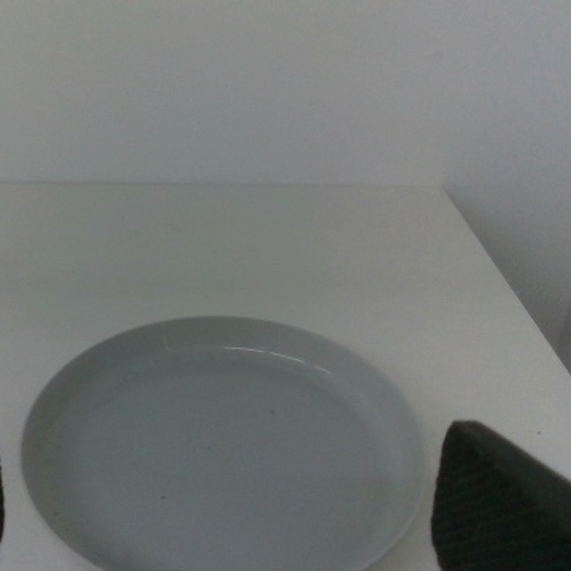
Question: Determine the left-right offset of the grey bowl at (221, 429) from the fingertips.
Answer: 1.3 cm right

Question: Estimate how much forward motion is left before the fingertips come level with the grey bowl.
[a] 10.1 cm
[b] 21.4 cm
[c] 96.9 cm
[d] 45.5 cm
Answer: b

